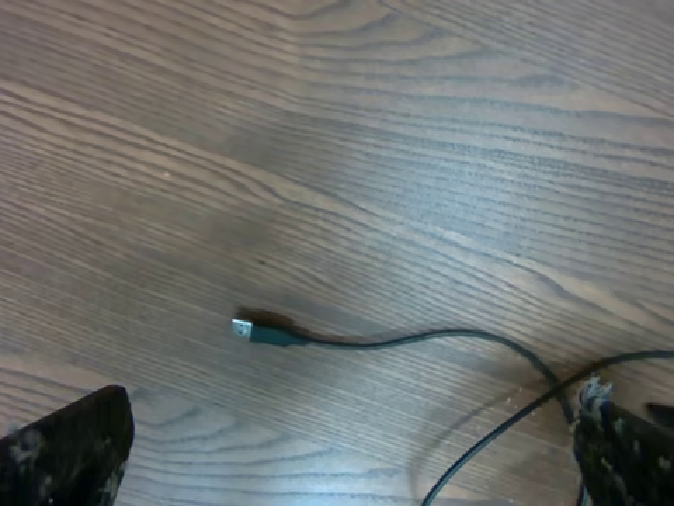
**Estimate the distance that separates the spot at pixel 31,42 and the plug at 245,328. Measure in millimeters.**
222 millimetres

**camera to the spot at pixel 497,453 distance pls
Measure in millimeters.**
307 millimetres

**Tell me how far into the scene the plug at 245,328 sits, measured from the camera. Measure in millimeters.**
295 millimetres

